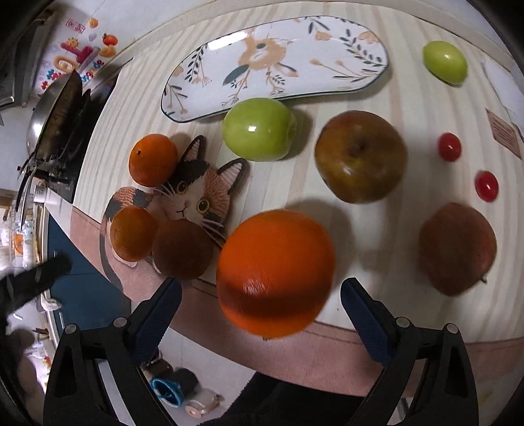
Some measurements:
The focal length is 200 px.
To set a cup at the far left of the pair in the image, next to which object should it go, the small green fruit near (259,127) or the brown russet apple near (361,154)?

the small green fruit

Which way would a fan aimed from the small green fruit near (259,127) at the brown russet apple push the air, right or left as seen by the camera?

right

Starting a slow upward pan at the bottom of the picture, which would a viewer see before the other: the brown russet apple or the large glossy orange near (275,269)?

the large glossy orange

